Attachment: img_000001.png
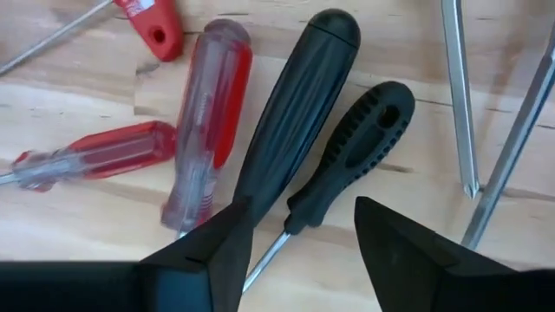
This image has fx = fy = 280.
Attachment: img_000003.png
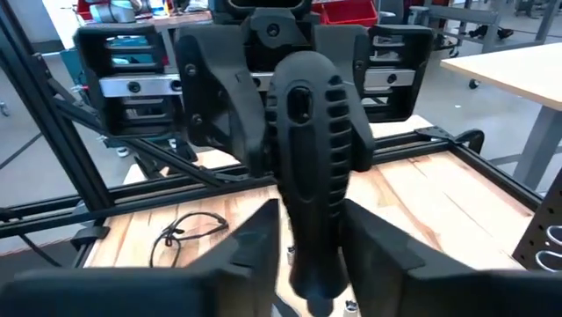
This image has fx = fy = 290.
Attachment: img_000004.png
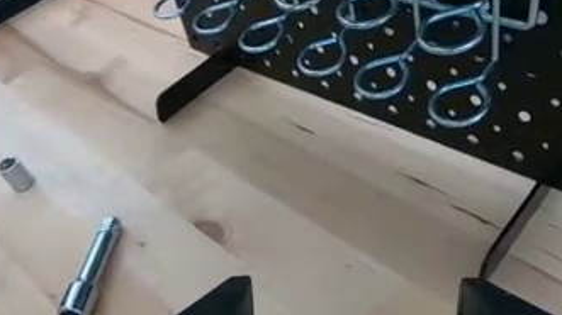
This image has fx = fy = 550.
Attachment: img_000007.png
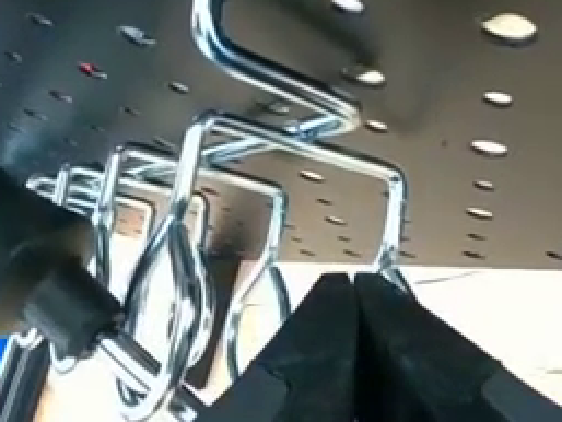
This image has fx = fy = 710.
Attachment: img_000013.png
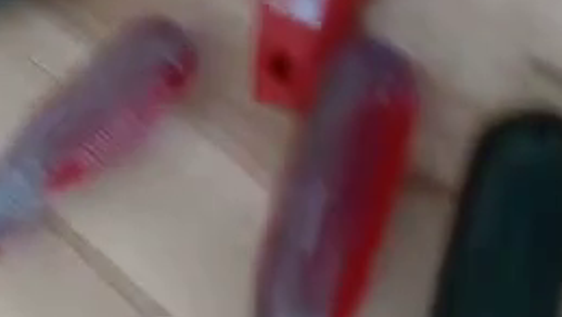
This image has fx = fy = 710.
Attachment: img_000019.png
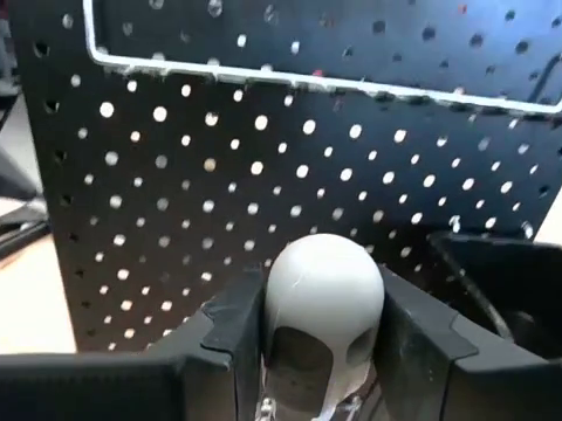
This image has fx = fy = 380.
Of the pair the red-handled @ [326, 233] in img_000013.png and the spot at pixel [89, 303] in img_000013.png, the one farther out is the spot at pixel [89, 303] in img_000013.png.
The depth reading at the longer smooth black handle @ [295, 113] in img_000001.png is twelve centimetres.
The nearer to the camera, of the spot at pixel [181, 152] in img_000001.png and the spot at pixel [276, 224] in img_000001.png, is the spot at pixel [181, 152] in img_000001.png.
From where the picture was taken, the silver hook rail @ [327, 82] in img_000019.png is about nineteen centimetres away.
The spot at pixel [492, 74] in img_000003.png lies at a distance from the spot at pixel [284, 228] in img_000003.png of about one hundred nine centimetres.
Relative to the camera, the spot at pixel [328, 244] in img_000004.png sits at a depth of thirty centimetres.
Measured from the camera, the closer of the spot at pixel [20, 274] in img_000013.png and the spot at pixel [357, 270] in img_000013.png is the spot at pixel [357, 270] in img_000013.png.
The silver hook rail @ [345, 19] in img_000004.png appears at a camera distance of thirty centimetres.
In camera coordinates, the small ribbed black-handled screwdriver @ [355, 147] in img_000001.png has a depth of thirteen centimetres.
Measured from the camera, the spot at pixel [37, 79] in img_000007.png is thirteen centimetres away.
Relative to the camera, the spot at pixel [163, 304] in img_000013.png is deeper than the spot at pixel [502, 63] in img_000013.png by four centimetres.
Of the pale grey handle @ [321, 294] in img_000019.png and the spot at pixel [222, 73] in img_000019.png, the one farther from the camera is the spot at pixel [222, 73] in img_000019.png.
